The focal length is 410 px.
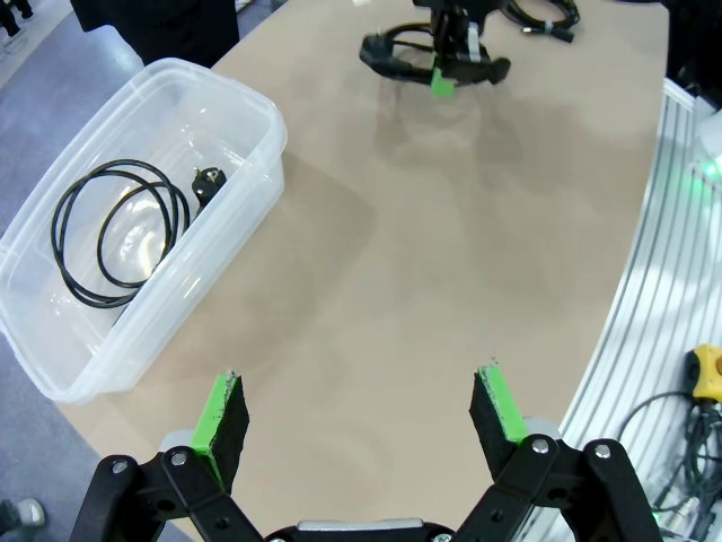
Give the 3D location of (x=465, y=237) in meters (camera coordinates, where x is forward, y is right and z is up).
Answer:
(0.415, 0.110, 0.043)

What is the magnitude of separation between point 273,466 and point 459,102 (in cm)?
46.3

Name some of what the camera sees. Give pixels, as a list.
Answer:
- stored cable (119,232)

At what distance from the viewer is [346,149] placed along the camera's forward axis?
451 mm

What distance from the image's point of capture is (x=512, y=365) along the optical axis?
1.228ft

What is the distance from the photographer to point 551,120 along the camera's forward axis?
45.9cm

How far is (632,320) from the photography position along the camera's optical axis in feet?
1.723

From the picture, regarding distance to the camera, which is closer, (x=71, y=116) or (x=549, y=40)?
(x=549, y=40)

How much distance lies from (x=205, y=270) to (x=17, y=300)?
23.1 cm

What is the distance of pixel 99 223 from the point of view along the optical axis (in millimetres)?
418

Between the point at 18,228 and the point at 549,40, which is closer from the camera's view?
the point at 18,228

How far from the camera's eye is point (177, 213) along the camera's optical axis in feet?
1.328

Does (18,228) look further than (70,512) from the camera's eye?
No

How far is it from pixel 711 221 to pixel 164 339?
0.903 metres

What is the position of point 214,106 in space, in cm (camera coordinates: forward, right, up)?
(38.4, -15.1, 18.0)

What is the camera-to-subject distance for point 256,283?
1.338 ft

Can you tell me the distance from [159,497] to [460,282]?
0.354 m

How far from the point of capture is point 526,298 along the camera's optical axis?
0.393 meters
